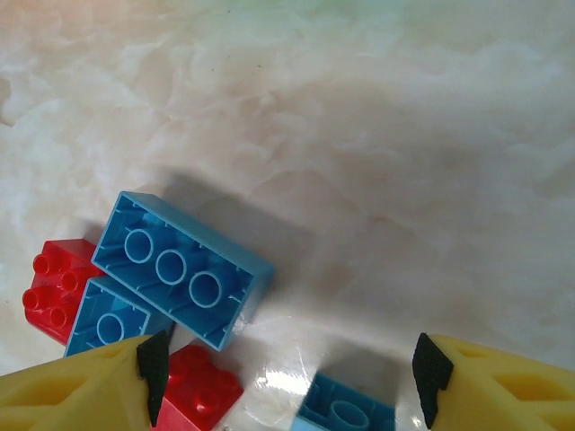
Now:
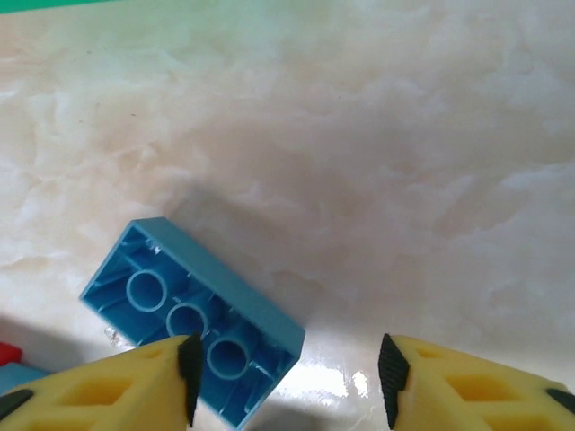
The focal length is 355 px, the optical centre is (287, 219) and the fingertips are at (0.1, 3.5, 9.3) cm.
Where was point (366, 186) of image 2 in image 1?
[471, 142]
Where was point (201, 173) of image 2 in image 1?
[314, 121]
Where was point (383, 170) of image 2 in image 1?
[490, 128]
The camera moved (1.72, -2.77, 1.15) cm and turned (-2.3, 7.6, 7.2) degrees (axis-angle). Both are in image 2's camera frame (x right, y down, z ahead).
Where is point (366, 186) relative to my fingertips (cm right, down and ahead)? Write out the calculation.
Match in image 1: (471, 142)
Lens distortion: small
Corrected for the turn = (471, 142) rotated by (2.3, -7.6, -7.2) degrees = (405, 113)
Disparity in y = 113 - 186 = -73 px
Pixels from centre = 113 - 219 = -106 px
Depth = (focal length × move down - pixels from centre × move ahead) / disparity = (355 × (-2.77) - (-106) × 1.15) / (-73) = (-983.35 - (-121.9)) / (-73) = -861.45 / (-73) = 11.8 cm
Right of the camera = (x - centre x) × depth / focal length = (366 - 287) × 11.8 / 355 = 2.6 cm
Down from the camera = (y - centre y) × depth / focal length = (186 - 219) × 11.8 / 355 = -1.1 cm
From the fingertips = (right, down, depth) - fingertips = (2.6, -1.1, 11.8) - (0.1, 3.5, 9.3) = (2.5, -4.6, 2.5) cm
Between the fingers? no
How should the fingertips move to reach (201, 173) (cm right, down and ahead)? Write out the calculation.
Match in image 1: (314, 121)
Lens distortion: small
Corrected for the turn = (314, 121) rotated by (2.3, -7.6, -7.2) degrees = (253, 106)
Disparity in y = 106 - 173 = -67 px
Pixels from centre = 106 - 219 = -113 px
Depth = (focal length × move down - pixels from centre × move ahead) / disparity = (355 × (-2.77) - (-113) × 1.15) / (-67) = (-983.35 - (-129.95)) / (-67) = -853.4 / (-67) = 12.7 cm
Right of the camera = (x - centre x) × depth / focal length = (201 - 287) × 12.7 / 355 = -3.1 cm
Down from the camera = (y - centre y) × depth / focal length = (173 - 219) × 12.7 / 355 = -1.6 cm
From the fingertips = (right, down, depth) - fingertips = (-3.1, -1.6, 12.7) - (0.1, 3.5, 9.3) = (-3.2, -5.1, 3.4) cm
Between the fingers? no
